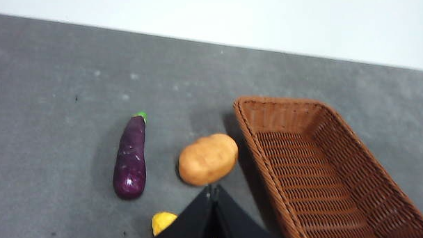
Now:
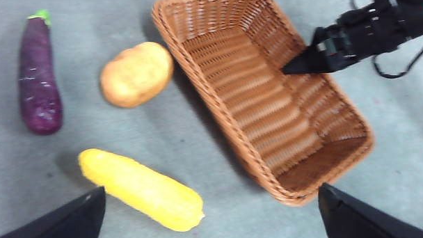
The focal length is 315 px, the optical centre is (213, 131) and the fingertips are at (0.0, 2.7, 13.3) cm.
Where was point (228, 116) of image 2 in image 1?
[280, 190]
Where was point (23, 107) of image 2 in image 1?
[117, 174]
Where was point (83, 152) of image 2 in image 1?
[156, 214]
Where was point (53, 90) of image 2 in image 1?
[142, 163]
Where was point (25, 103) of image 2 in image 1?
[119, 170]
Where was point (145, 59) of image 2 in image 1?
[216, 144]
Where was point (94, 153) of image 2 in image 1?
[165, 215]
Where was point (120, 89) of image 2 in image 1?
[193, 166]
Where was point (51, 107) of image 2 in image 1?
[137, 175]
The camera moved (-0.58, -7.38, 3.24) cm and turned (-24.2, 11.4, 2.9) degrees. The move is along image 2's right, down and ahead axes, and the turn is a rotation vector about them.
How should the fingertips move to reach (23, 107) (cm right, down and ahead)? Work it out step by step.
Same point in image 1: (117, 174)
Lens distortion: small
Without the rotation = (117, 174) rotated by (24.2, -11.4, -2.9) degrees = (37, 43)
Parallax in y = 43 − 107 = -64 px
Pixels from centre = 43 − 131 = -88 px
Depth = (focal length × move down − pixels from centre × move ahead) / parallax = (315 × (-7.38) − (-88) × 3.24) / (-64) = (-2324.7 − (-285.12)) / (-64) = -2039.58 / (-64) = 31.9 cm
Right of the camera = (x − centre x) × depth / focal length = (23 − 213) × 31.9 / 315 = -19.2 cm
Down from the camera = (y − centre y) × depth / focal length = (107 − 131) × 31.9 / 315 = -2.4 cm
Offset = (right, down, depth) − fingertips = (-19.2, -2.4, 31.9) − (0.0, 2.7, 13.3) = (-19.2, -5.1, 18.6) cm
Is that point where the fingertips would close? no
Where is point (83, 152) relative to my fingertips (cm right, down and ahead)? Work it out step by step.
Same point in image 1: (156, 214)
Lens distortion: small
Without the rotation = (156, 214) rotated by (24.2, -11.4, -2.9) degrees = (90, 84)
Parallax in y = 84 − 152 = -68 px
Pixels from centre = 84 − 131 = -47 px
Depth = (focal length × move down − pixels from centre × move ahead) / parallax = (315 × (-7.38) − (-47) × 3.24) / (-68) = (-2324.7 − (-152.28)) / (-68) = -2172.42 / (-68) = 31.9 cm
Right of the camera = (x − centre x) × depth / focal length = (83 − 213) × 31.9 / 315 = -13.2 cm
Down from the camera = (y − centre y) × depth / focal length = (152 − 131) × 31.9 / 315 = 2.1 cm
Offset = (right, down, depth) − fingertips = (-13.2, 2.1, 31.9) − (0.0, 2.7, 13.3) = (-13.2, -0.6, 18.6) cm
Is that point where the fingertips would close? no
